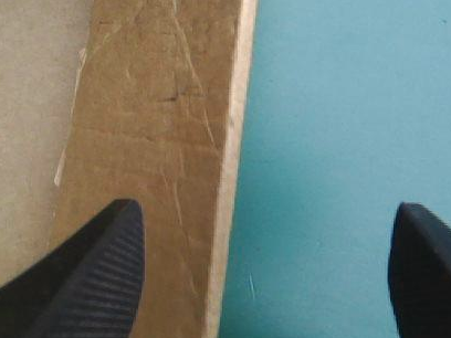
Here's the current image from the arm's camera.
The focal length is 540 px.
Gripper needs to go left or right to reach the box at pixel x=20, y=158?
Pretty sure it's left.
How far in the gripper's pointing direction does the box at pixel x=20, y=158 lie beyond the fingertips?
The box at pixel x=20, y=158 is 0.125 meters ahead.
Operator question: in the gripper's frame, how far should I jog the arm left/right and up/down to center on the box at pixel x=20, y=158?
You'd move 0.113 meters to the left and 0.043 meters down.
